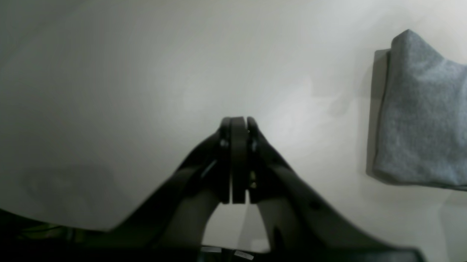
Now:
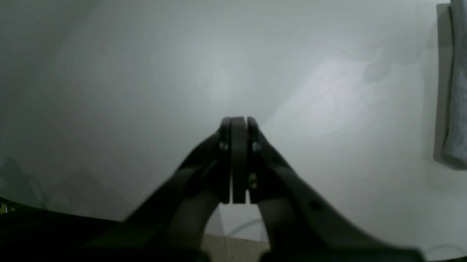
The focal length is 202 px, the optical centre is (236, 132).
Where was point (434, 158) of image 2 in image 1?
[366, 173]
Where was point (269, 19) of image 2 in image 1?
[241, 47]
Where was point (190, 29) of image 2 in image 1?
[169, 45]
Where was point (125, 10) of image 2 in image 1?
[106, 19]
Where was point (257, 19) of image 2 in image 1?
[230, 45]
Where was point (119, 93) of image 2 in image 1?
[88, 95]
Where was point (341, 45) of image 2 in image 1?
[298, 75]
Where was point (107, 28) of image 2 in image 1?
[84, 32]
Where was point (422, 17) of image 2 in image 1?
[358, 62]
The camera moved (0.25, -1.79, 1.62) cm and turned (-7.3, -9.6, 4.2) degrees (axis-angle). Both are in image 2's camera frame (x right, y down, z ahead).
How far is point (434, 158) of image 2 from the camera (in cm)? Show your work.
Same point in image 1: (366, 173)
Lens distortion: small
Without the rotation = (366, 173) rotated by (7.3, 9.6, -4.2) degrees = (420, 138)
Disparity in y = 138 - 158 = -20 px
Pixels from centre = 138 - 132 = 6 px
Depth = (focal length * move down - pixels from centre * move ahead) / disparity = (202 * (-1.79) - 6 * 1.62) / (-20) = (-361.58 - 9.72) / (-20) = -371.3 / (-20) = 18.6 cm
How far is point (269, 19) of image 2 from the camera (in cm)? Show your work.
Same point in image 1: (241, 47)
Lens distortion: small
Without the rotation = (241, 47) rotated by (7.3, 9.6, -4.2) degrees = (269, 12)
Disparity in y = 12 - 19 = -7 px, too small to triangulate
Depth by eye ≈ 22.2 cm
